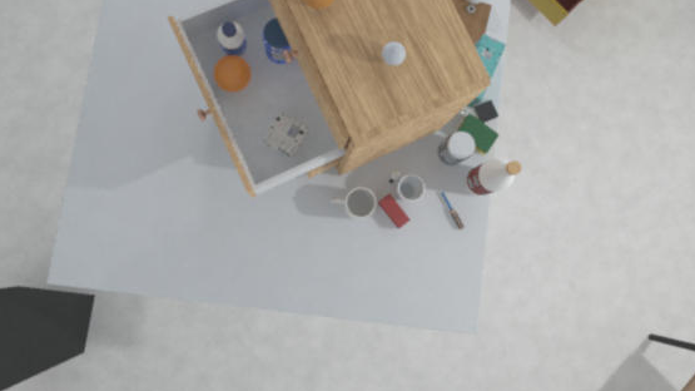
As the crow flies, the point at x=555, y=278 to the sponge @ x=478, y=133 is 1.2 m.
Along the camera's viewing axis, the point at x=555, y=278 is 2.6 m out.
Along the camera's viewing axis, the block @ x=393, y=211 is 1.6 m out.
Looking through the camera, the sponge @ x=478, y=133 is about 1.7 m away.
